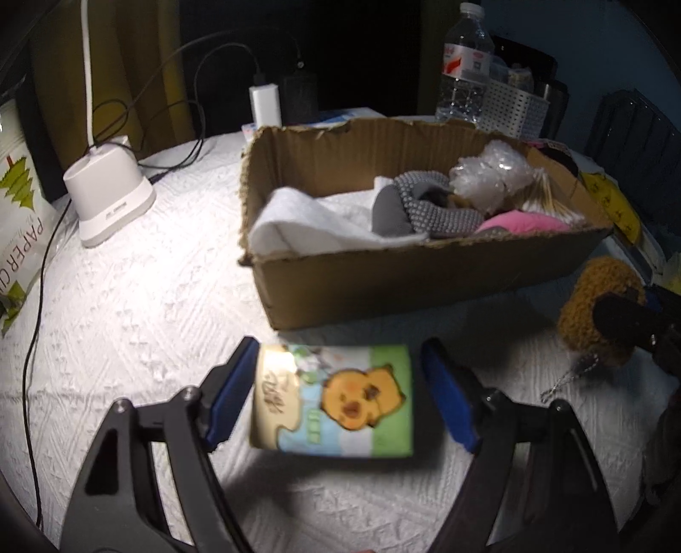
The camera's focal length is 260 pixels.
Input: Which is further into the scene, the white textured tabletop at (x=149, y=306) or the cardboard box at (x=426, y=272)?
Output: white textured tabletop
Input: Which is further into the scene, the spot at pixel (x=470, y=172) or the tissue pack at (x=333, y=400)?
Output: spot at pixel (x=470, y=172)
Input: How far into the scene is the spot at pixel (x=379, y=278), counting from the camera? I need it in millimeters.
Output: 100
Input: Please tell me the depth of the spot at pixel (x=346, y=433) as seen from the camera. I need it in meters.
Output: 0.08
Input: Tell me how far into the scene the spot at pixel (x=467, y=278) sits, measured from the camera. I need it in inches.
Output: 5
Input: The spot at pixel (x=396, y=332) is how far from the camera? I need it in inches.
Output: 5
